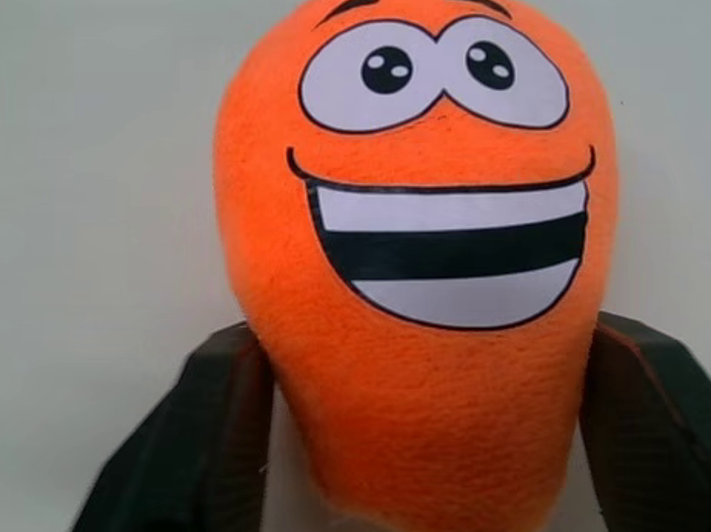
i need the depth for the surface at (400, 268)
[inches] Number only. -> 3.1
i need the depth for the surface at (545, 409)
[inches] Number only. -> 3.1
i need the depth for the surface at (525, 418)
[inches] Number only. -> 3.1
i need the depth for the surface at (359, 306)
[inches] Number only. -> 3.1
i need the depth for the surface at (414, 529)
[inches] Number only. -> 3.2
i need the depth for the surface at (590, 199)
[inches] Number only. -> 3.4
